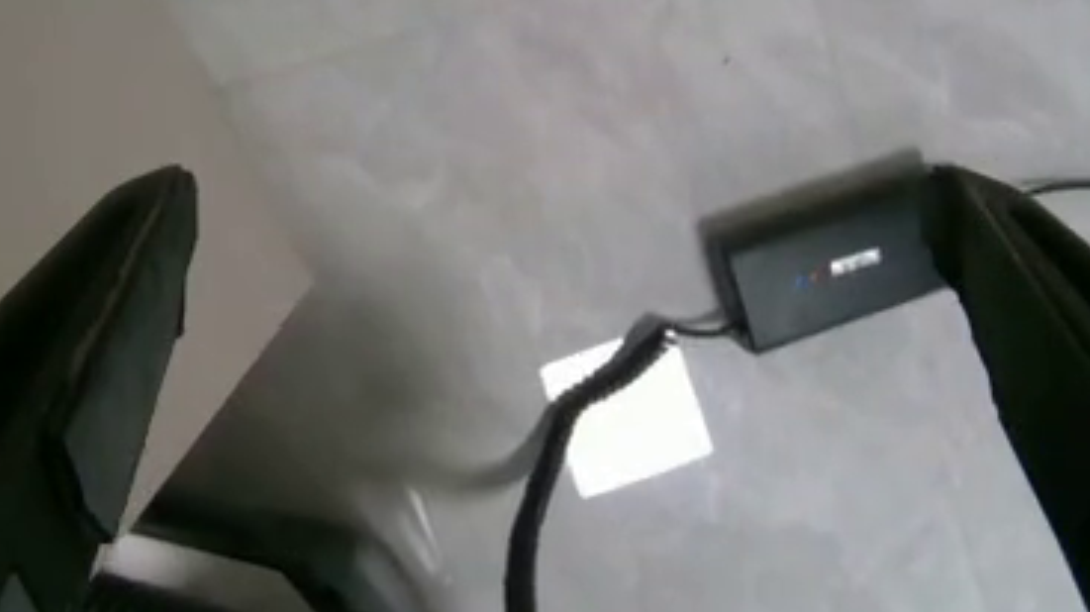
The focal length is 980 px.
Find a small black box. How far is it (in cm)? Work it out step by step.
Position in the image: (818, 251)
Opposite edges: (806, 185), (853, 320)
Size in the image = sqrt((853 - 806)^2 + (320 - 185)^2) = 143 px
Actual size: about 12.0 cm
Distance = focal length * actual size / size in the image = 980 * 12.0 / 143 = 82.2 cm
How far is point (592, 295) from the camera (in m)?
0.83
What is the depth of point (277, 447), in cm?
81.3
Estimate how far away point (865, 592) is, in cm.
88.4
